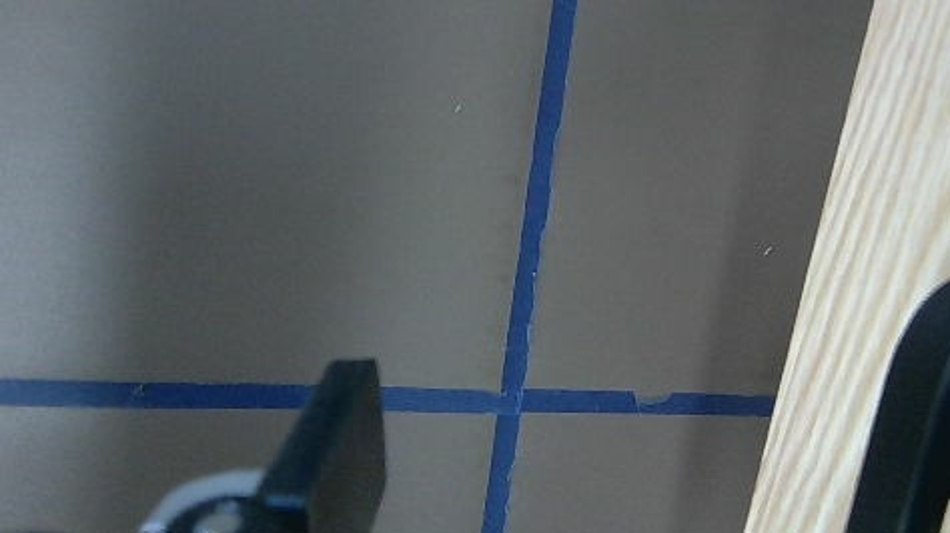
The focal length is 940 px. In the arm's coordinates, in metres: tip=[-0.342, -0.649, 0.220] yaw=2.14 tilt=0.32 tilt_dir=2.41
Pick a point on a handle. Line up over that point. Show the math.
Handle: pixel (938, 439)
Where the gripper would land: (464, 194)
Offset right in the image ~ 0.027 m
Offset up in the image ~ 0.003 m
Image right, in the arm's axes = (cos(yaw), sin(yaw)) = (cos(2.14), sin(2.14)) = (-0.539, 0.842)
Image up, in the arm's axes = (-sin(yaw), cos(yaw)) = (-0.842, -0.539)
Move = offset right * image right + offset up * image up = 0.027 * (-0.539, 0.842) + 0.003 * (-0.842, -0.539) = (-0.017, 0.021) m
New position = tip + move = (-0.342, -0.649) + (-0.017, 0.021) = (-0.359, -0.628) m
Length of the move = sqrt((-0.017)**2 + 0.021**2) = 0.027 m
Lined up before the move (within 0.02 m)? 0.027 >= 0.02, so no
